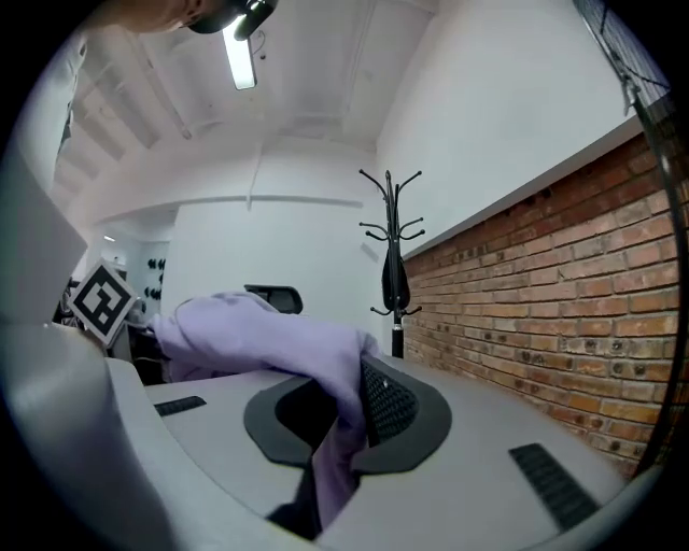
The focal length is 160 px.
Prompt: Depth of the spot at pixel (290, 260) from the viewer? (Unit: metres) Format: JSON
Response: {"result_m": 1.49}

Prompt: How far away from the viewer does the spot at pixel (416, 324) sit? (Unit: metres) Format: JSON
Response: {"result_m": 1.20}

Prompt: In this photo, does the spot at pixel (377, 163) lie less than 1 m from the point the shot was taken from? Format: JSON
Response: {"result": false}

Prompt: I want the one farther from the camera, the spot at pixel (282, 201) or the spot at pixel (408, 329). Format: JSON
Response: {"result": "spot at pixel (282, 201)"}

